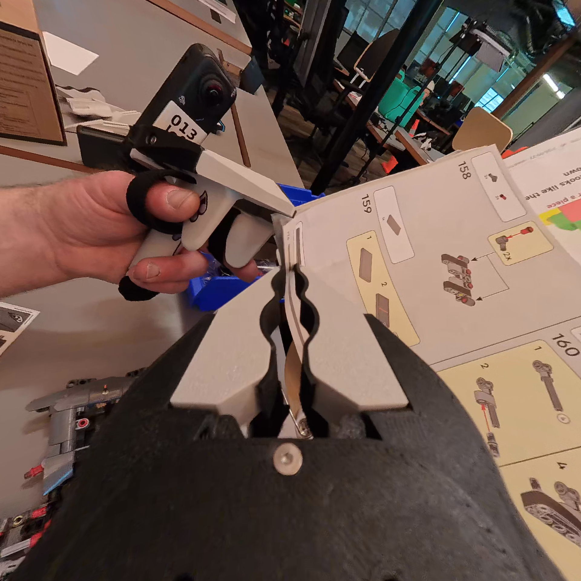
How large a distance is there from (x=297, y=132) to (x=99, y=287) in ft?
10.18

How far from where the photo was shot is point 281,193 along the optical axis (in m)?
0.14

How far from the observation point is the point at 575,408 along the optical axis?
0.388 ft

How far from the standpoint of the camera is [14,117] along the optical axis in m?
0.36

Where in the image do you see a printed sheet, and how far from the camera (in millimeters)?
(12, 320), 262 millimeters

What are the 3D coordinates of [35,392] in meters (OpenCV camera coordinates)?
(-0.251, 0.101, 0.240)

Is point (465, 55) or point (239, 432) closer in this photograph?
point (239, 432)

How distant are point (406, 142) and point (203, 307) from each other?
74.19 inches

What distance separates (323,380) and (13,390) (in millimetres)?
329

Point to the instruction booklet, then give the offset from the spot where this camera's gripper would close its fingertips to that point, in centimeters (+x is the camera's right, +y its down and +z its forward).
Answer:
[440,239], offset (10.3, -2.1, 1.7)

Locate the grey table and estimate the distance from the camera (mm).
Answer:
[78,330], 283 mm

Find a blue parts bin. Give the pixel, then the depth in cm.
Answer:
(226, 289), 31.4 cm

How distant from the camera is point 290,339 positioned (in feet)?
1.34

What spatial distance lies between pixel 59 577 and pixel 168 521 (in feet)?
0.05

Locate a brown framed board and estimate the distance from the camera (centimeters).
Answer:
(25, 94), 34.3 centimeters

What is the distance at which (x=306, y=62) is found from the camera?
3.643 feet

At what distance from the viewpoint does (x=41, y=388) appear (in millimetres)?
243

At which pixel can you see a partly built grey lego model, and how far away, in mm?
(72, 418), 203 mm

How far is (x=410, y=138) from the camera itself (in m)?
1.76

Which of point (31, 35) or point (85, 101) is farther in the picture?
point (85, 101)

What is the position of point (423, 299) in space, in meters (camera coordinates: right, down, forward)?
(0.087, 0.006, 0.159)

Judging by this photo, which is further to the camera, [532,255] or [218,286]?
[218,286]

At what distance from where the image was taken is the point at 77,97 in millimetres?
464
